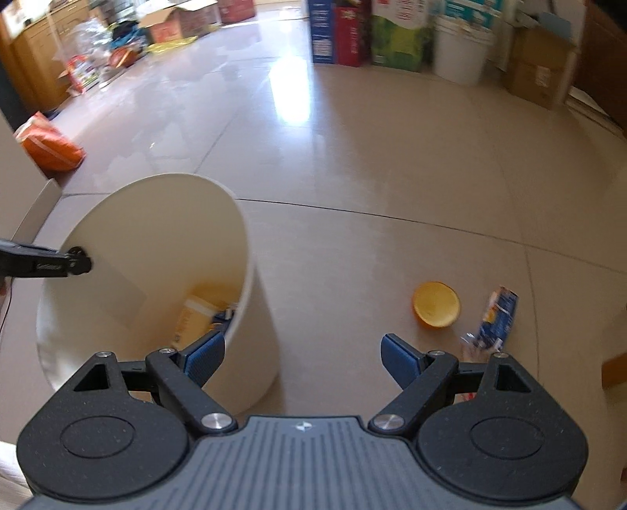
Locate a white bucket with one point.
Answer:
(461,53)

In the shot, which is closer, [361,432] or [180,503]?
[180,503]

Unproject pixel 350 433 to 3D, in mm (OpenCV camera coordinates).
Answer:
(7, 34, 55)

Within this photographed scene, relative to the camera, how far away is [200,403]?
63 millimetres

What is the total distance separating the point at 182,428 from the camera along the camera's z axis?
0.170 feet

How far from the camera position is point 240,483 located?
3.9 centimetres

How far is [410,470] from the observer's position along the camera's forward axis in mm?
43

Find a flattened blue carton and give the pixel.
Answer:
[496, 320]

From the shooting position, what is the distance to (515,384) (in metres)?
0.07

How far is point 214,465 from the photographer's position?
43 mm

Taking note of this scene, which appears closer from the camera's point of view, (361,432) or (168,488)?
(168,488)

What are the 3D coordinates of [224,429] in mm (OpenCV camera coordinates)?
(-20, 34, 55)

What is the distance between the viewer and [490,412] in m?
0.06

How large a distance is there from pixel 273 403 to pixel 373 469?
35.6cm

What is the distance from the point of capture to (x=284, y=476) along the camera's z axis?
42 mm

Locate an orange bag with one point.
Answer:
(49, 143)

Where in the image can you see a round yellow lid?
(436, 304)

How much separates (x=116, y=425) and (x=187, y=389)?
2.3 cm
